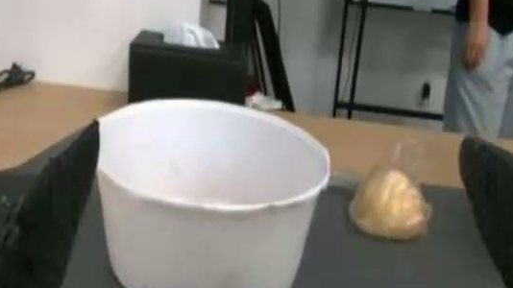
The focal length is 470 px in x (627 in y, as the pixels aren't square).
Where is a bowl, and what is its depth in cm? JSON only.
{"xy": [211, 208], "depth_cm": 34.3}
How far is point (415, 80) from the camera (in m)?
3.17
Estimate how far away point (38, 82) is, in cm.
89.2
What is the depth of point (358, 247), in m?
0.52
